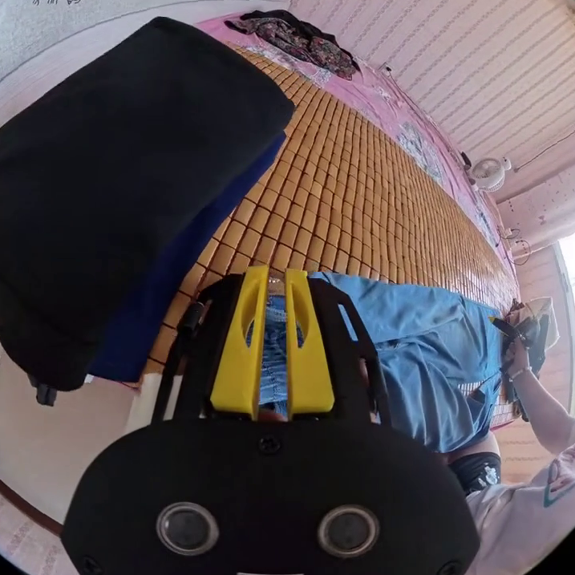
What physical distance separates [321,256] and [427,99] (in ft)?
6.40

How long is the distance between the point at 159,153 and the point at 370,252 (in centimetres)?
36.3

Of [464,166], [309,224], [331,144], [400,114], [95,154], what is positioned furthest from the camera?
[464,166]

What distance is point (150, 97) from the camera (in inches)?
4.12

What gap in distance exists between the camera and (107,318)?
12.1 cm

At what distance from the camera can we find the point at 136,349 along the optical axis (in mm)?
180

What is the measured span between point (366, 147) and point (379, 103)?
524 millimetres

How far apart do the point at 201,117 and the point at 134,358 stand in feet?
0.70

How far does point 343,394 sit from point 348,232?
1.142 ft

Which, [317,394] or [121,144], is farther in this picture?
[121,144]

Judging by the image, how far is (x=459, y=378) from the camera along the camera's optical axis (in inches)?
17.22

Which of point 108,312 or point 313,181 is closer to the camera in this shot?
point 108,312

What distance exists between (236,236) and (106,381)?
9.27 inches

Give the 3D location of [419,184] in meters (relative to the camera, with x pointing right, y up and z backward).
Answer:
(0.441, 0.329, -0.620)

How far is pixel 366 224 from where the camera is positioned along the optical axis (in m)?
0.41

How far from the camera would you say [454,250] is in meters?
0.61

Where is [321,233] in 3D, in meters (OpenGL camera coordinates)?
(0.054, 0.084, -0.347)

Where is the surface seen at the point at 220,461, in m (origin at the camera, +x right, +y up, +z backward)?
(-0.016, -0.043, -0.044)

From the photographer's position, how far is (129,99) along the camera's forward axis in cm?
9.7

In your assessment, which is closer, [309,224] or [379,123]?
[309,224]

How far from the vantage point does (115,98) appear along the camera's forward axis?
0.301ft

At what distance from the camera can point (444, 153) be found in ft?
3.13

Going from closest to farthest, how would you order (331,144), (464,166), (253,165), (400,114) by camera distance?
1. (253,165)
2. (331,144)
3. (400,114)
4. (464,166)
